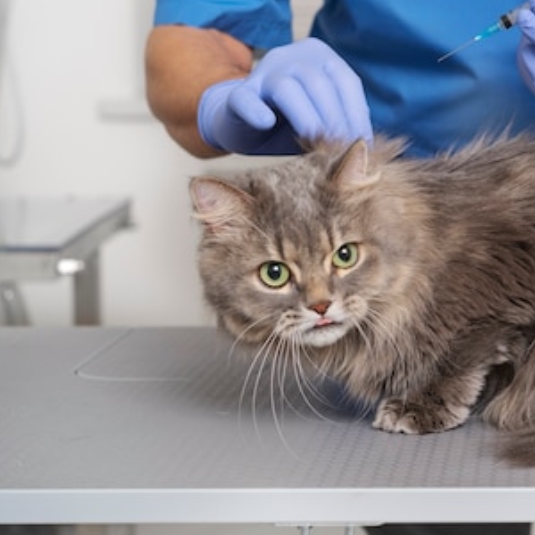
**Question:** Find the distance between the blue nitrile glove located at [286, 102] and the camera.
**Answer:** 1.24 metres.

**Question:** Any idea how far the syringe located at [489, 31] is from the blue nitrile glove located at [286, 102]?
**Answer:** 0.16 metres.

